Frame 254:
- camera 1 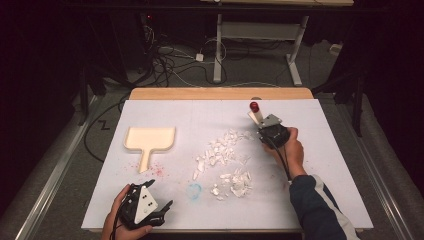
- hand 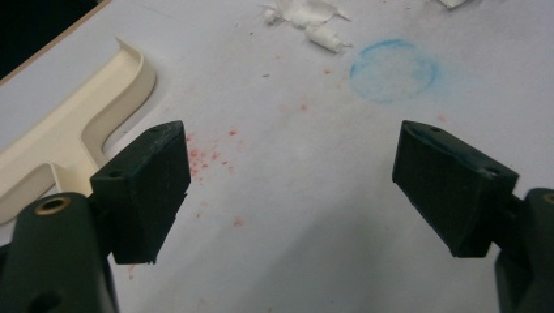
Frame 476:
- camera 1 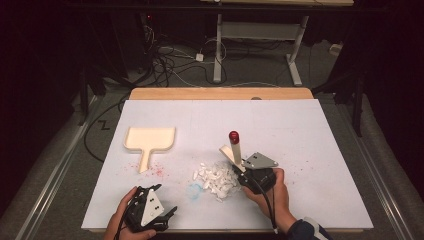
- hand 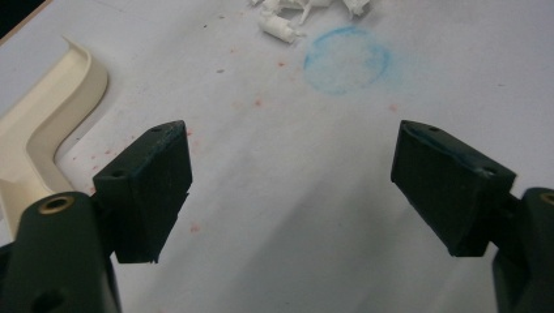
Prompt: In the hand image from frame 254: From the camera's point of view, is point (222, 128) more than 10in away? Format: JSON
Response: {"value": false}

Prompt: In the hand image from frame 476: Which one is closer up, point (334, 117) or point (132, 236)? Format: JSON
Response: {"value": "point (132, 236)"}

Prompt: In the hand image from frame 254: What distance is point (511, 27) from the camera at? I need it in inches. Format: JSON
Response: {"value_in": 5.9}

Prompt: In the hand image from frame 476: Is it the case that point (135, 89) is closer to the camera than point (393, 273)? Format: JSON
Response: {"value": false}

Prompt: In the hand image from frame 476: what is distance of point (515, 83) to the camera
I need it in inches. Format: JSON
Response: {"value_in": 4.7}

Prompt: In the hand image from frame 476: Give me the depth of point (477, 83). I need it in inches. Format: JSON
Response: {"value_in": 5.0}

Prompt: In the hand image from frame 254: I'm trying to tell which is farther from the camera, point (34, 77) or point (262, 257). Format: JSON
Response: {"value": "point (34, 77)"}

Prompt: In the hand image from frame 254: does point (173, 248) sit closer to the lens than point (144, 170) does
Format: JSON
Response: {"value": false}

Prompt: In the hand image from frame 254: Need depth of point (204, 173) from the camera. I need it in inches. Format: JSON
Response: {"value_in": 6.5}

